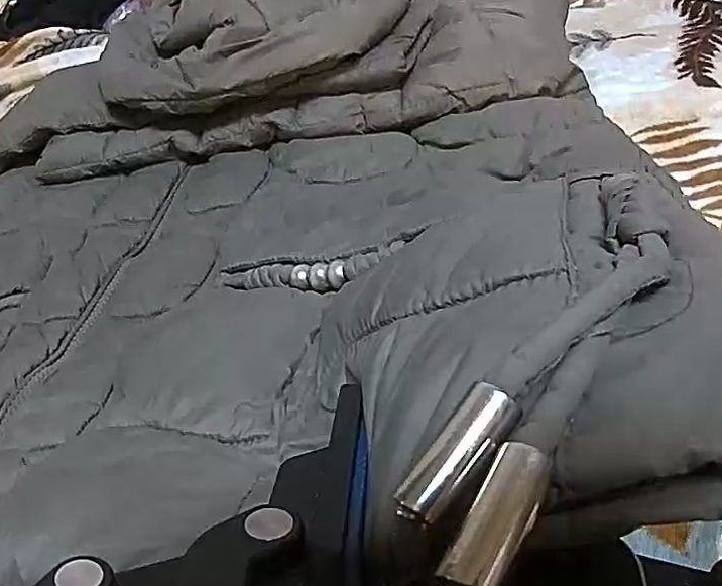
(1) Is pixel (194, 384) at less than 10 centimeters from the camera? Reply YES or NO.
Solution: NO
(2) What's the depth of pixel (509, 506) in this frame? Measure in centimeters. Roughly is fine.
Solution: The camera is 7 centimeters from pixel (509, 506).
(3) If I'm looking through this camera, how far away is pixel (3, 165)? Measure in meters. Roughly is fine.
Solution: 0.49 meters, roughly.
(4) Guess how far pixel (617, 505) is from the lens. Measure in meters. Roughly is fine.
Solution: 0.08 meters.
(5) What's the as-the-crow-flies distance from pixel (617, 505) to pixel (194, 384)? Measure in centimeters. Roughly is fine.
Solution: Best guess: 20 centimeters.
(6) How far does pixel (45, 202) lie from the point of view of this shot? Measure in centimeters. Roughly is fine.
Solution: Somewhere near 42 centimeters.
